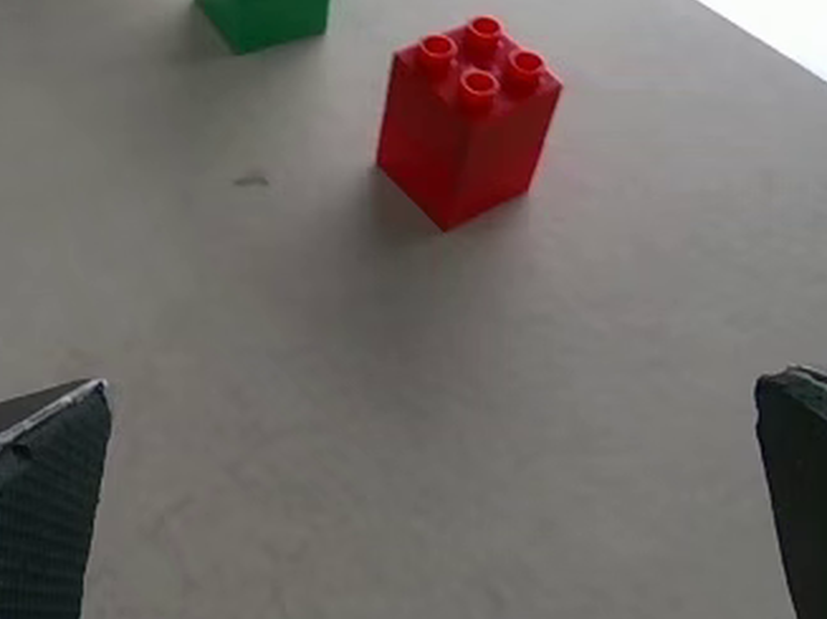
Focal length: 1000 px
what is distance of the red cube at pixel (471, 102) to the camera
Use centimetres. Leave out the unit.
22.9
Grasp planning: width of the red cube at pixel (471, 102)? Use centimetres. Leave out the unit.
4.6
